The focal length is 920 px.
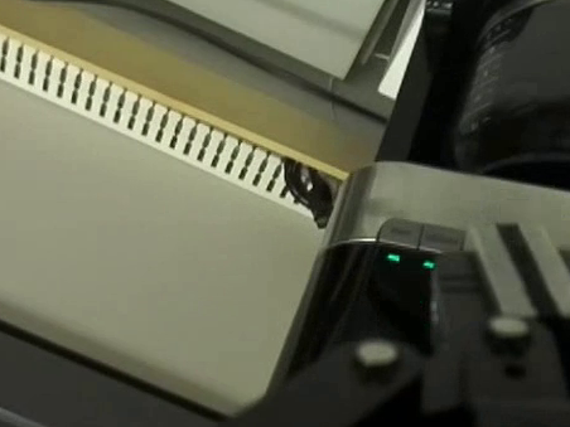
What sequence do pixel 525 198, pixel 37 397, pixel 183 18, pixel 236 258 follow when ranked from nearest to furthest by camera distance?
1. pixel 525 198
2. pixel 37 397
3. pixel 236 258
4. pixel 183 18

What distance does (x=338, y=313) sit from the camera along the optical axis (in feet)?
1.154

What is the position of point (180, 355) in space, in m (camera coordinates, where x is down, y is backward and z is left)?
(0.103, -0.675, 0.074)

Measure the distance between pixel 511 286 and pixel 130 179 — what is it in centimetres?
62.4

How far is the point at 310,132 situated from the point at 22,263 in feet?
0.788

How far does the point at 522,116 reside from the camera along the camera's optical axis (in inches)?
16.71

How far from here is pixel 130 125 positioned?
0.759m

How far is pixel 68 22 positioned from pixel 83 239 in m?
0.179

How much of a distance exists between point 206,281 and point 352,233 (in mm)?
362

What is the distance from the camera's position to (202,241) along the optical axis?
2.405 ft

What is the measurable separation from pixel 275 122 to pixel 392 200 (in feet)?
1.236

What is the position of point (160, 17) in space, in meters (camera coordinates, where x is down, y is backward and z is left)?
(-0.172, -0.811, 0.108)

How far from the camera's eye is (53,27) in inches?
29.08

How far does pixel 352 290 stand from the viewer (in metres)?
0.351

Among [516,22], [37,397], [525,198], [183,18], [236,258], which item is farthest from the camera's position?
[183,18]

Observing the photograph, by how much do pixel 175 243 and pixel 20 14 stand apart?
0.219 metres

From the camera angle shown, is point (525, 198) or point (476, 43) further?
point (476, 43)

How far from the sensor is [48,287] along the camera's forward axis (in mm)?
680

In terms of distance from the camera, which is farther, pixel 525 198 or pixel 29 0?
pixel 29 0

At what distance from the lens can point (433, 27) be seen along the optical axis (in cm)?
51.7

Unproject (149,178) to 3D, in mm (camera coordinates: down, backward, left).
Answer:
(-29, -753, 108)

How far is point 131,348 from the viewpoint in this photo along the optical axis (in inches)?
26.38
